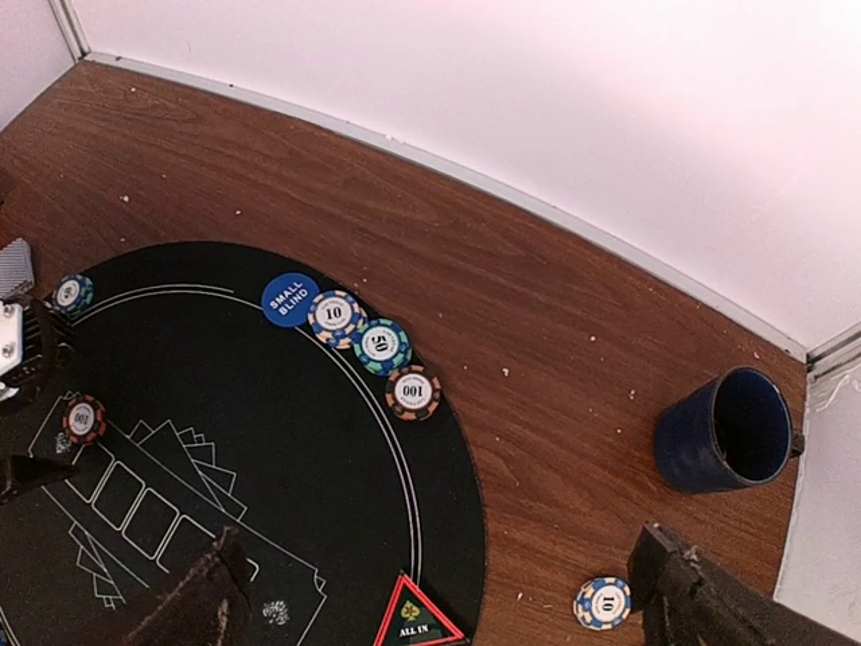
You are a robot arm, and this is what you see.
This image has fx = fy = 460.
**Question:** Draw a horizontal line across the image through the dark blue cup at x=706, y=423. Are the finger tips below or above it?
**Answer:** Below

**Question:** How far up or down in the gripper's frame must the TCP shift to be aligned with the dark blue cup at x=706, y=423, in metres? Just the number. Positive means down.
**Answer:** 0.084

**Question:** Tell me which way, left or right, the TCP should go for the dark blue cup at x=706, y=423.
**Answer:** right

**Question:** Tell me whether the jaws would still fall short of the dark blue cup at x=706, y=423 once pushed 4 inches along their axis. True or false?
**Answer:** True

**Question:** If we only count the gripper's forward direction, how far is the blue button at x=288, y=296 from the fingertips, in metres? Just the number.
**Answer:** 0.269

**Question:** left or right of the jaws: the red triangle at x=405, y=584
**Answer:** left

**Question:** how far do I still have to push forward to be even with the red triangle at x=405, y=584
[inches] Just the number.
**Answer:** 4.6

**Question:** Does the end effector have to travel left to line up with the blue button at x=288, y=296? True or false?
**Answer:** True

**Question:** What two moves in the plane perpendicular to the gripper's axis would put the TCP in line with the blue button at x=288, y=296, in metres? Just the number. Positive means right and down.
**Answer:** -0.122, 0.038

